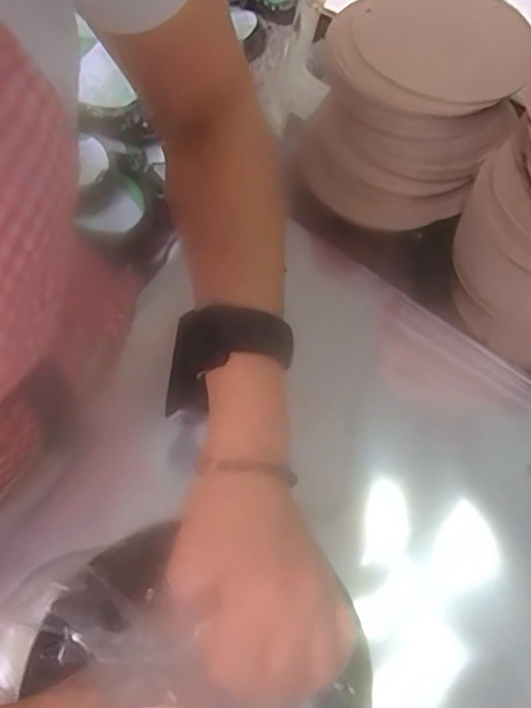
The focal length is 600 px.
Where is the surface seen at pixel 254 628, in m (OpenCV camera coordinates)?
(-0.005, 0.123, 0.263)

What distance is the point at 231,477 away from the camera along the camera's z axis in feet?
0.984

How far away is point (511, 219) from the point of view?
0.408 m

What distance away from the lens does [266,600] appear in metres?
0.265

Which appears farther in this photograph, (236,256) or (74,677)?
(236,256)

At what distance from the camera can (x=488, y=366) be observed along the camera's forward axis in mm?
473

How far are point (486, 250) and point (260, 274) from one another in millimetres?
186

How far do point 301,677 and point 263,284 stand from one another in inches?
8.07

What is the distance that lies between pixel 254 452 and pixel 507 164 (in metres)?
0.269

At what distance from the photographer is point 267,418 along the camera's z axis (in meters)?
0.319

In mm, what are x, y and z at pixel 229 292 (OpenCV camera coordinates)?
(-21, -36, 358)

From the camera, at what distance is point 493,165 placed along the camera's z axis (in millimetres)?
423

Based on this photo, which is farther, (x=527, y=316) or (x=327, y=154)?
(x=327, y=154)

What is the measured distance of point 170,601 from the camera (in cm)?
28.8

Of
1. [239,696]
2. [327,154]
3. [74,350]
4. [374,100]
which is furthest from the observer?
[327,154]

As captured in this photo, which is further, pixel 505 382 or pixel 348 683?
pixel 505 382

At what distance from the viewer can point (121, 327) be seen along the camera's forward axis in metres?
0.463

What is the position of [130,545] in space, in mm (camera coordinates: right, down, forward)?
(-72, 103, 320)

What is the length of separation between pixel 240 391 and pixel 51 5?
18.6cm

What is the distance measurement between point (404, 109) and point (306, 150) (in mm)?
97

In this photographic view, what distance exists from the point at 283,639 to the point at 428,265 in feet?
1.163

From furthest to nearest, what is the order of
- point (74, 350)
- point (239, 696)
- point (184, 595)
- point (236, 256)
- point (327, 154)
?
point (327, 154) → point (74, 350) → point (236, 256) → point (184, 595) → point (239, 696)

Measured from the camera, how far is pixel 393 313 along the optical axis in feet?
1.622
